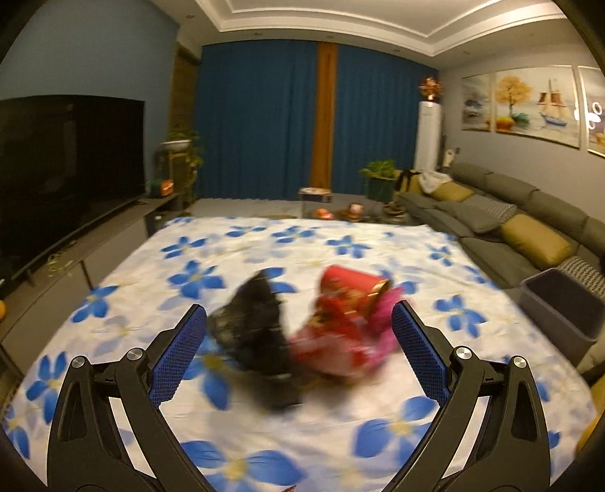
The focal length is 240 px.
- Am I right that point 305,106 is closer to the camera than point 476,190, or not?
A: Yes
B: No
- B: No
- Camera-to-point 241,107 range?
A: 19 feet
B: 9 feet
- B: 9 feet
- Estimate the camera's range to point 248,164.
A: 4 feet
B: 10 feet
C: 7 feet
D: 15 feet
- B: 10 feet
